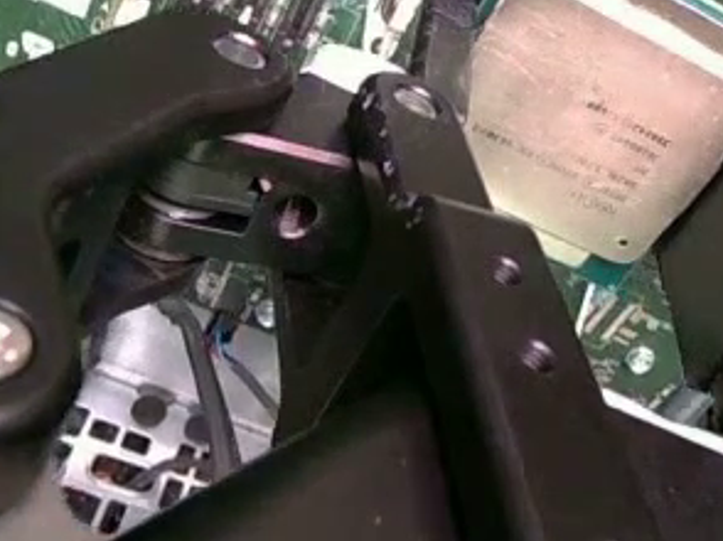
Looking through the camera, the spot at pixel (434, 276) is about 8.6 cm away.
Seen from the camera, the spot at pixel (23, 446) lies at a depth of 6.6 cm.
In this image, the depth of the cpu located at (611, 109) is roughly 14.3 cm.
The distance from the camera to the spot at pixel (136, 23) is 10.6 cm.
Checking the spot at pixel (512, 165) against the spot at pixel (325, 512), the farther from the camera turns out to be the spot at pixel (512, 165).
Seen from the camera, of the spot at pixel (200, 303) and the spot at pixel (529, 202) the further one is the spot at pixel (200, 303).
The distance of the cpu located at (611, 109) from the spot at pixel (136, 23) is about 7.2 cm.
